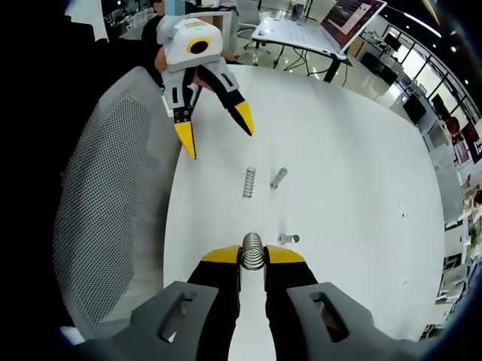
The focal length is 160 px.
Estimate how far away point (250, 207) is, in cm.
26.2
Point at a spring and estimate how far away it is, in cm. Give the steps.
Pixel: (250, 177)
Opposite edges: (247, 197), (251, 167)
Size in the image = √((251 − 247)² + (197 − 167)²) = 30 px
Real size ≈ 5.5 cm
Depth = focal length × real size / size in the image = 160 × 5.5 / 30 = 29.3 cm
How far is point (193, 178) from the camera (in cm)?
27.3
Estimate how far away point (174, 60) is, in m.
0.140
